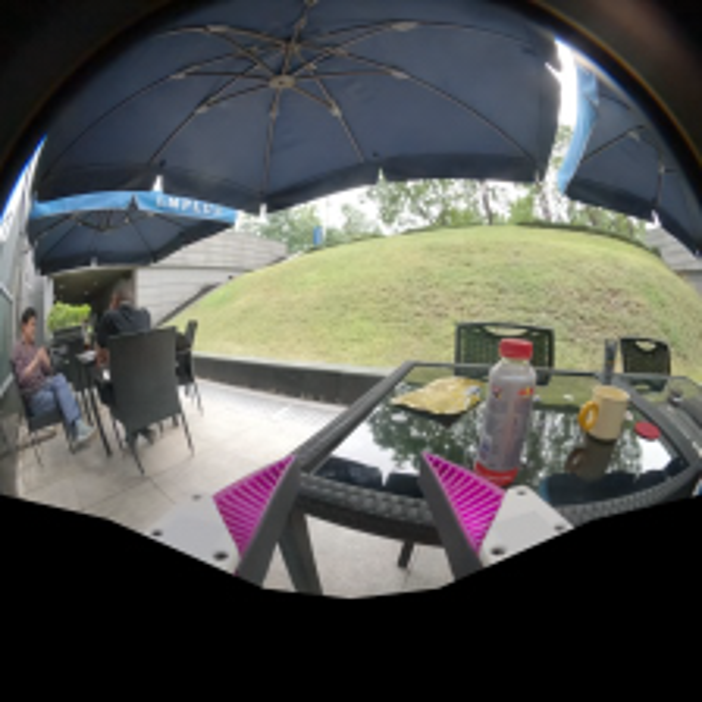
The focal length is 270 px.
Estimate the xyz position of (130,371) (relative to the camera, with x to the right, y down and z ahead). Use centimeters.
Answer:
(-121.4, 11.5, 112.4)

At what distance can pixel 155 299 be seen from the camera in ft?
17.782

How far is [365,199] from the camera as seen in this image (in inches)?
208.66

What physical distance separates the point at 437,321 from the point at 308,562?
340.5 cm

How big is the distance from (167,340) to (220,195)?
1465mm

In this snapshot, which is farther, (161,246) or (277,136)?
(161,246)

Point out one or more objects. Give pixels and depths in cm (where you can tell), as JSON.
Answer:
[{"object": "grassy slope", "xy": [408, 289], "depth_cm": 411.8}, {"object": "yellow cup", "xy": [603, 415]}, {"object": "glass-topped table", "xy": [408, 434]}, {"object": "clear water bottle", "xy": [509, 405]}]

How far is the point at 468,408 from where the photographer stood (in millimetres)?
529

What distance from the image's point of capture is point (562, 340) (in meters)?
2.577

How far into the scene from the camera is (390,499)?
0.265 meters

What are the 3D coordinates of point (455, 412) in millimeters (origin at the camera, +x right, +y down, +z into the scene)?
(208, 123, 511)

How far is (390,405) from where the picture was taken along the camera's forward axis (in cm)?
59.0

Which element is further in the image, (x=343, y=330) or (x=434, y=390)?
(x=343, y=330)

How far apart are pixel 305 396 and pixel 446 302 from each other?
2.328 meters

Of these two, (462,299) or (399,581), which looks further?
(462,299)

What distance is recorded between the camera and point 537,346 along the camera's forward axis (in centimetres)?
100.6

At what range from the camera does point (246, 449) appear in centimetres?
168.2

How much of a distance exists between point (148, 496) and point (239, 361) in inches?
88.70
